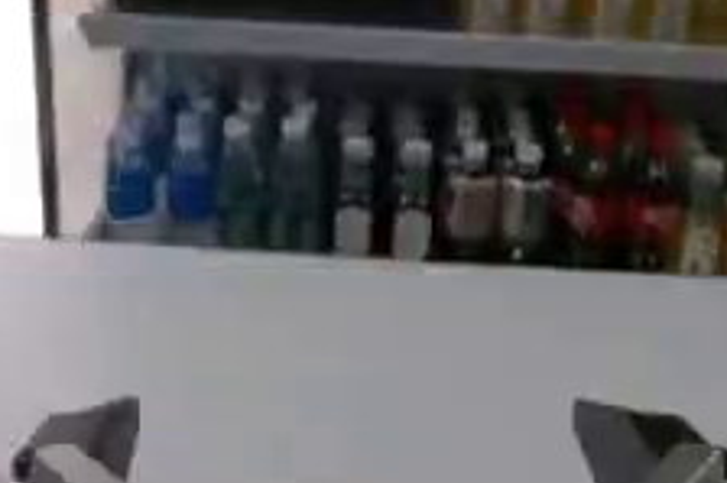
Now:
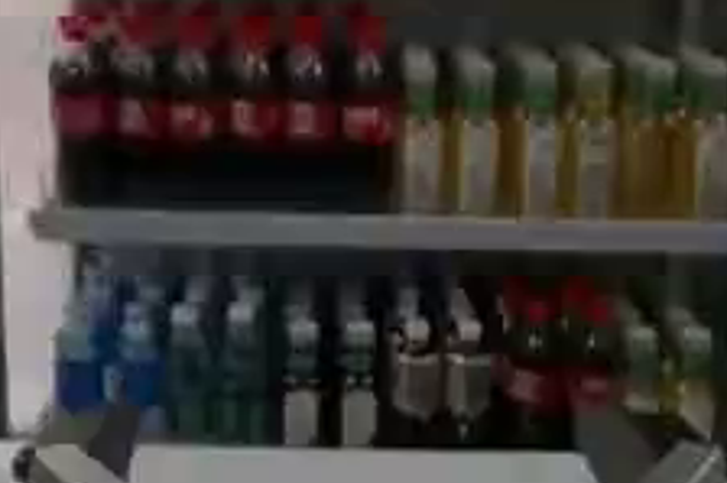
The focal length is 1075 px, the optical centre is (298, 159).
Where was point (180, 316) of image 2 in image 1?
[232, 128]
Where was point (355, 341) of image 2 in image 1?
[411, 161]
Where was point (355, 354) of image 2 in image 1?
[411, 174]
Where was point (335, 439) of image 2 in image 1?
[387, 253]
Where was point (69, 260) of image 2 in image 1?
[120, 68]
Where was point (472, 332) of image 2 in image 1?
[531, 156]
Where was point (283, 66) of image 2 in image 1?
out of view
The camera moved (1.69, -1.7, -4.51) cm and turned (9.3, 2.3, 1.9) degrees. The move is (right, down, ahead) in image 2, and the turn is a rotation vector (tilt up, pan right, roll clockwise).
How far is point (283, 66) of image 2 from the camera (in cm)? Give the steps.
Same point in image 1: out of view, so can't triangulate
Estimated depth ≈ 134.0 cm
